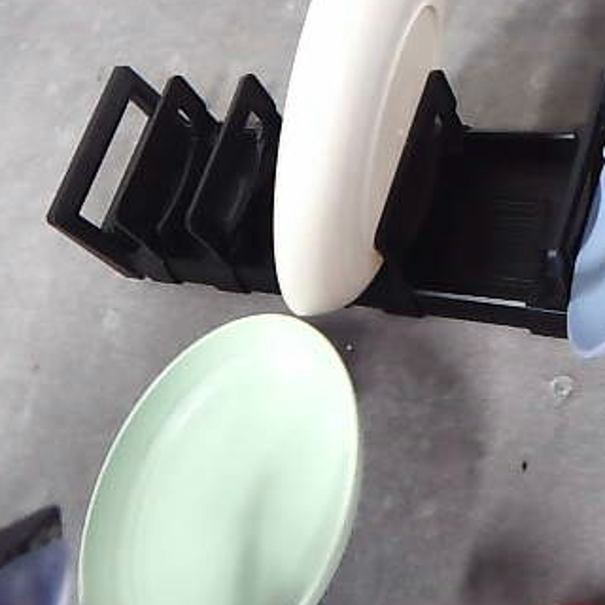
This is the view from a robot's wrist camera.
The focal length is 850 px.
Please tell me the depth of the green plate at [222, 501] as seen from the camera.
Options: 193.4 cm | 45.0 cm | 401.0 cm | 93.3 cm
45.0 cm

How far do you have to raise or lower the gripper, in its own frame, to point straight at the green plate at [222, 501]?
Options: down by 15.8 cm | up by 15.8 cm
down by 15.8 cm

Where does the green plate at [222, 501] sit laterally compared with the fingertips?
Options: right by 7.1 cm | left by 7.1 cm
left by 7.1 cm

